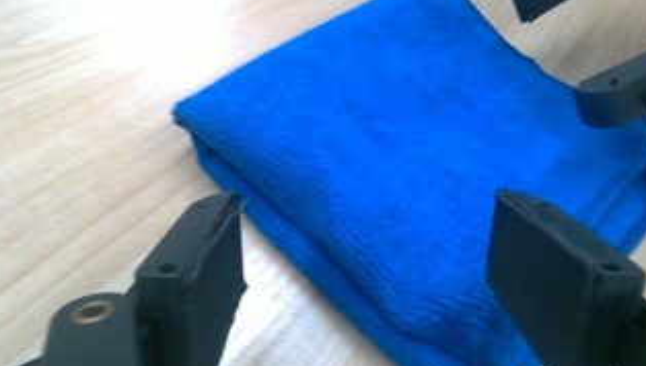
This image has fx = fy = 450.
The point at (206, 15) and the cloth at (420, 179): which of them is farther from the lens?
point at (206, 15)
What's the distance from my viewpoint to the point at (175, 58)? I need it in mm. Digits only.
208
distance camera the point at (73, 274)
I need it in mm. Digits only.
146
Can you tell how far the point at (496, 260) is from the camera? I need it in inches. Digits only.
3.8
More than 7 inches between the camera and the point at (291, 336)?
No.
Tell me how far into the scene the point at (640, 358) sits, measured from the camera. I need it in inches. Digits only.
2.5
